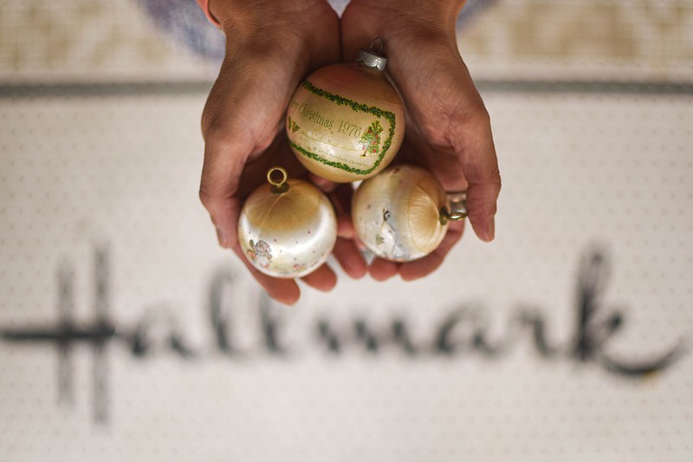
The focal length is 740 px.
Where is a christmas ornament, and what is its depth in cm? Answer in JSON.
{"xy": [347, 119], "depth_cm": 42.5}
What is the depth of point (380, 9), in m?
0.51
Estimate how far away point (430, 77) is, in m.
0.47
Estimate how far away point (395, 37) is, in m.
0.49
